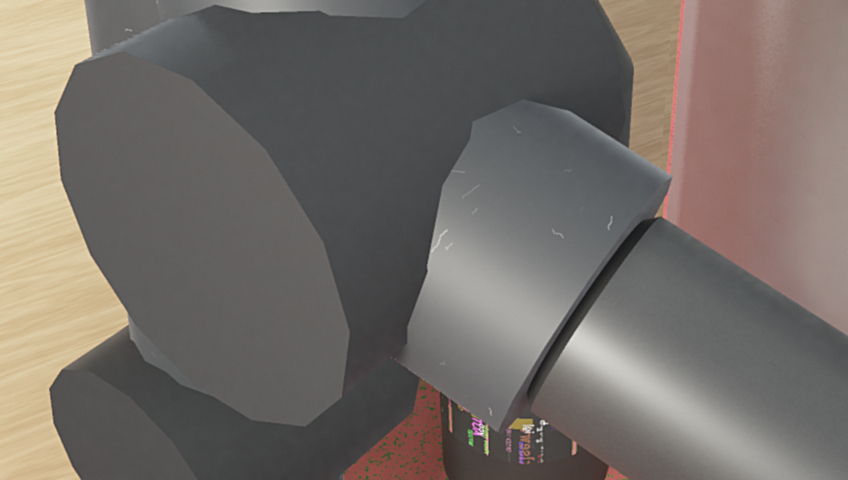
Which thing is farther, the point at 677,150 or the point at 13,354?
the point at 677,150

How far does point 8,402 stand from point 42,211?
10.1cm

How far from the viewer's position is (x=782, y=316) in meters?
0.281

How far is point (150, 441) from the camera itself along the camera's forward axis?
0.438m

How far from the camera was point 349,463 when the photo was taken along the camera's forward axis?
1.608 ft

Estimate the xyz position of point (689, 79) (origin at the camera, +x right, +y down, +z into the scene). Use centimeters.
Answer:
(27.0, -16.3, 131.9)

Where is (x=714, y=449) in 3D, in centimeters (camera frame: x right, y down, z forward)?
(6.1, 4.4, 27.2)

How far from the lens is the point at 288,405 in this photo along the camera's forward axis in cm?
29.5

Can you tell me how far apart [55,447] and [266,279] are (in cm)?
39.0

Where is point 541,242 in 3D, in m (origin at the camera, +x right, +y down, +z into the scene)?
(0.025, 0.001, 0.272)

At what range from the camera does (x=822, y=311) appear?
1005mm

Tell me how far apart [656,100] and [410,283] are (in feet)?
1.504

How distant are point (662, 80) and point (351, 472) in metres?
0.267

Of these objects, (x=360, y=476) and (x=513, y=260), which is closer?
(x=513, y=260)

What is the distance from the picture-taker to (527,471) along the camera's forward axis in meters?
0.631

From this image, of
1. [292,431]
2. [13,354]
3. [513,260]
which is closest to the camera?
[513,260]

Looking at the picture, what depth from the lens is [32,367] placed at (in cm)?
59.4

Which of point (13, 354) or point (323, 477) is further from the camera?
point (13, 354)

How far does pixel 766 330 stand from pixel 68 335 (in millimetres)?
397

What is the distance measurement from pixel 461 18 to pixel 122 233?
94 millimetres

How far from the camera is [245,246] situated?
273 mm

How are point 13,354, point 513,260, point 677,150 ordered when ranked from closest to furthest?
1. point 513,260
2. point 13,354
3. point 677,150

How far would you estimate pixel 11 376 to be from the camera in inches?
23.25
